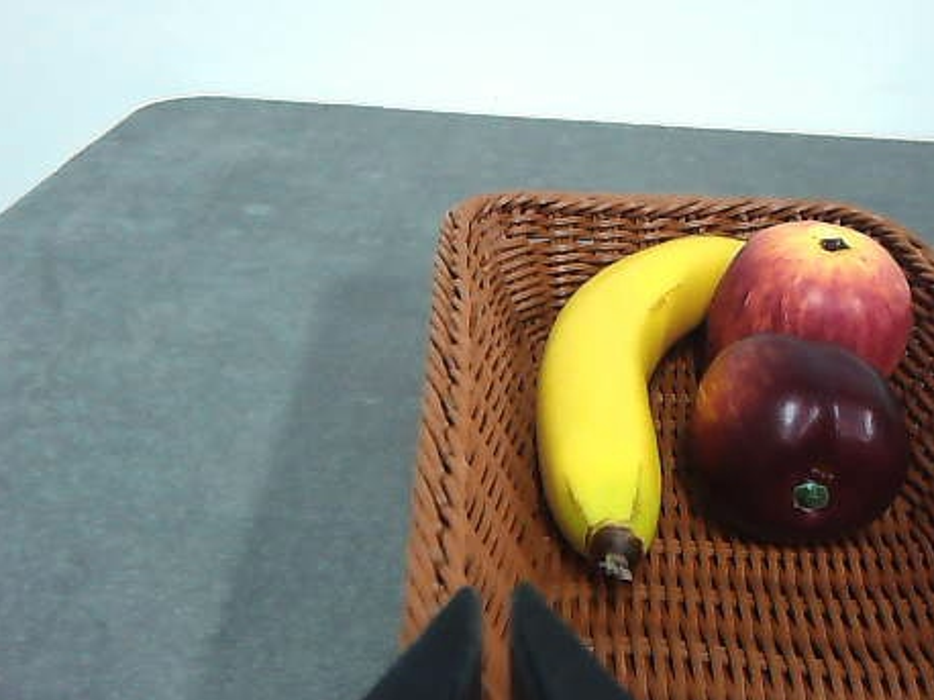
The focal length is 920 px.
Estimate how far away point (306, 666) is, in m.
0.26
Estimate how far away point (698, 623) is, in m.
0.26
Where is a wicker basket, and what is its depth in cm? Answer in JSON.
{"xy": [767, 684], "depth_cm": 24.8}
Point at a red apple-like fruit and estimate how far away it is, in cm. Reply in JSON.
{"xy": [814, 286], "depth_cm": 31.2}
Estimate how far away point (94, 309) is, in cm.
41.3
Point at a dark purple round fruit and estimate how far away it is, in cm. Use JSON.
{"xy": [800, 433], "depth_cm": 26.6}
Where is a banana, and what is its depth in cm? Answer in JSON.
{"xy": [608, 401], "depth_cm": 28.6}
